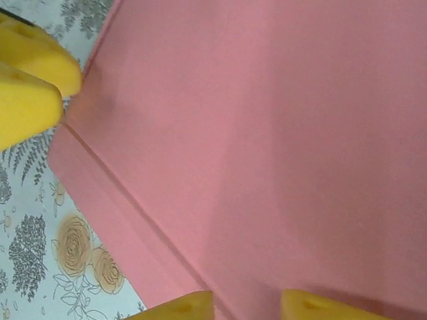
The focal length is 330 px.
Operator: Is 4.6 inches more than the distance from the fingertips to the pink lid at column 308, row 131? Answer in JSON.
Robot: {"answer": true}
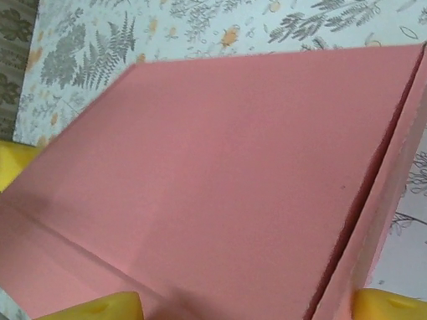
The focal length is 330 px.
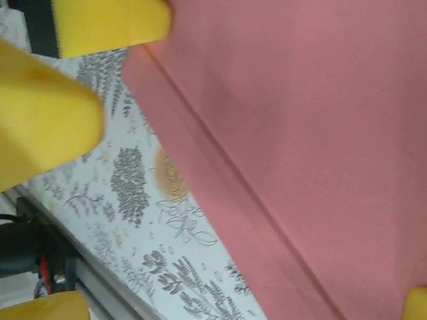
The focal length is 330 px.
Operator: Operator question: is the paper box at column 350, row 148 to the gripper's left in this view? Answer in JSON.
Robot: {"answer": false}
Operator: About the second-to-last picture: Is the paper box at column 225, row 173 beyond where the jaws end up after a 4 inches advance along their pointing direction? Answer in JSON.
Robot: {"answer": false}
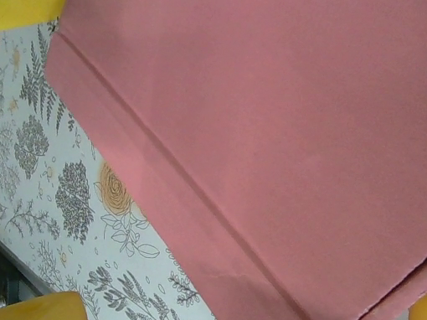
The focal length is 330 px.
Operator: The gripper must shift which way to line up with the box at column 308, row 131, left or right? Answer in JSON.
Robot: {"answer": "right"}
